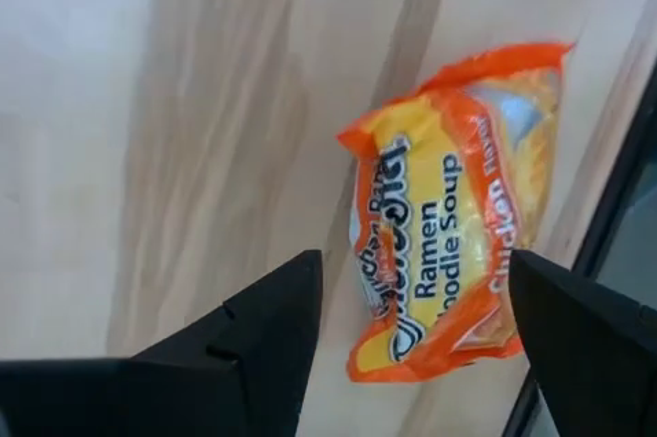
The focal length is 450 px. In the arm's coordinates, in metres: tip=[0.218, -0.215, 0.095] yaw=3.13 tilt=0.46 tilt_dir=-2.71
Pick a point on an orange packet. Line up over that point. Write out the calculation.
Orange packet: pixel (454, 265)
Going straight down, the gripper lands at: (309, 205)
Error right in the image ≈ 0.044 m
Error up in the image ≈ -0.019 m
Image right, in the arm's axes = (cos(yaw), sin(yaw)) = (cos(3.13), sin(3.13)) = (-1.000, 0.012)
Image up, in the arm's axes = (-sin(yaw), cos(yaw)) = (-0.012, -1.000)
Move = error right · image right + error up · image up = 0.044 · (-1.000, 0.012) + (-0.019) · (-0.012, -1.000) = (-0.044, 0.020) m
Target = tip + move = (0.218, -0.215) + (-0.044, 0.020) = (0.174, -0.195) m
Length of the move = √((-0.044)² + 0.020²) = 0.048 m
Lined up to begin with (within 0.02 m)? 0.048 ≥ 0.02, so no
